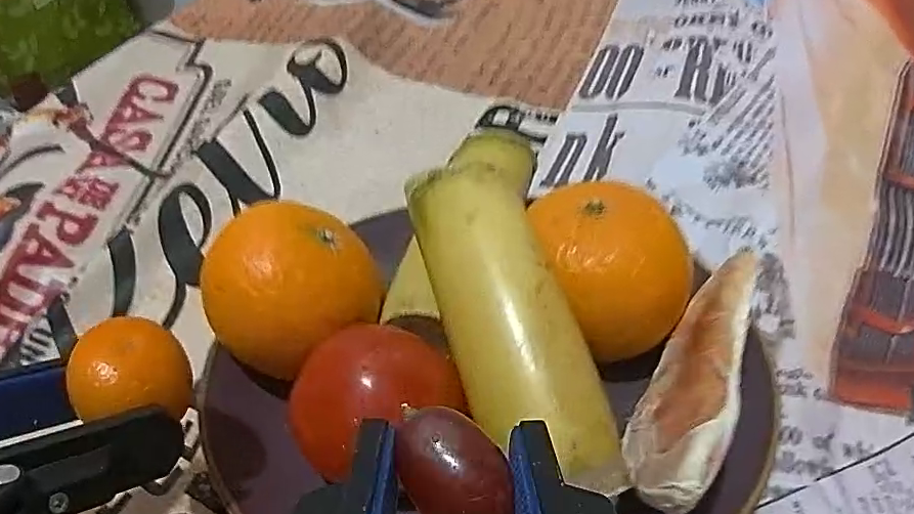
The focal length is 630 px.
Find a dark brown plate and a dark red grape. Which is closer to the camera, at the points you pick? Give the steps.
Dark brown plate: at (737, 491), depth ≈ 15.9 cm
Dark red grape: at (455, 471), depth ≈ 10.9 cm
Comparison: 10.9 < 15.9
Closer to the camera: dark red grape
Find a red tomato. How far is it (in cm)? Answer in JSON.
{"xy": [368, 399], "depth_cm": 16.4}
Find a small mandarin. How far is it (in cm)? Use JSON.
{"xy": [130, 369], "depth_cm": 14.3}
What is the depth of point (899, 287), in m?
0.215
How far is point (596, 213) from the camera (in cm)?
20.2
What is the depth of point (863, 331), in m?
0.206
